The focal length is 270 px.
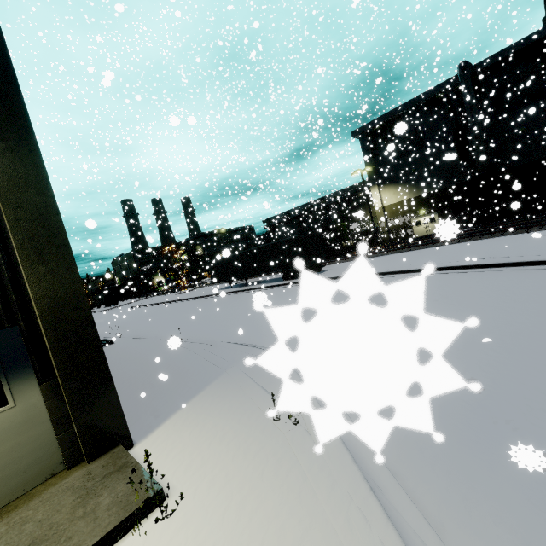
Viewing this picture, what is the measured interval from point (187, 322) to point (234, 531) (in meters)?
16.3

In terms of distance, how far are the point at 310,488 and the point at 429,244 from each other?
2470 cm

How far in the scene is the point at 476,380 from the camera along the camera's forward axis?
15.6 ft

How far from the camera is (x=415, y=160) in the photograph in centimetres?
3322

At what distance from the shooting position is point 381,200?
36.8 metres

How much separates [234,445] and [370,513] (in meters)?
2.26

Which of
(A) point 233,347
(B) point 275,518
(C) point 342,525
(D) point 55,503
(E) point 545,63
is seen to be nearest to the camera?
(C) point 342,525

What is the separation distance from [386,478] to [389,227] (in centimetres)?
3781

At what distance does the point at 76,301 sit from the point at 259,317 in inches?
386

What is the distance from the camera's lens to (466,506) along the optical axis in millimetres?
2840

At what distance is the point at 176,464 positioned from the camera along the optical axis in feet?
13.9

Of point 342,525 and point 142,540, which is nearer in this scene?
point 342,525

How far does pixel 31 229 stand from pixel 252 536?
5.24 m

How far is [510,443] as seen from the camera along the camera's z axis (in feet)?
11.2

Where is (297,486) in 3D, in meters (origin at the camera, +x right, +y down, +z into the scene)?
(0.29, 2.56, 3.28)

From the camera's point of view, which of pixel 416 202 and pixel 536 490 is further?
pixel 416 202

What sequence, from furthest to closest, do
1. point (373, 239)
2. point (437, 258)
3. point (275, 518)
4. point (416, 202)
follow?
point (373, 239), point (416, 202), point (437, 258), point (275, 518)

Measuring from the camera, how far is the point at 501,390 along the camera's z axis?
4359 mm

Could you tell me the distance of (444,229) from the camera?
2.20m

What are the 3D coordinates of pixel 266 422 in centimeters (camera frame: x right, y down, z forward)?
(-11, 256, 467)

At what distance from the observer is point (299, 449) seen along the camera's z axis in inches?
151

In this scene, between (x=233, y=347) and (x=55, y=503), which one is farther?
(x=233, y=347)

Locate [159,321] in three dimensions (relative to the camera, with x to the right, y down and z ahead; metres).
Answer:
(-9.10, 3.88, 21.97)
